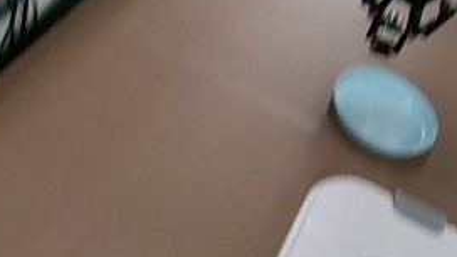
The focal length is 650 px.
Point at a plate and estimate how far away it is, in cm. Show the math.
Pixel: (383, 111)
Edge pixels: (344, 72), (424, 151)
Apparent size = sqrt((424 - 344)^2 + (151 - 72)^2) = 112 px
True size: about 18.3 cm
Depth = focal length * true size / apparent size = 650 * 18.3 / 112 = 106.2 cm
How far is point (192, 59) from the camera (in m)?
1.012
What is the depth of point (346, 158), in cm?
98.0
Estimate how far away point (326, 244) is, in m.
0.654
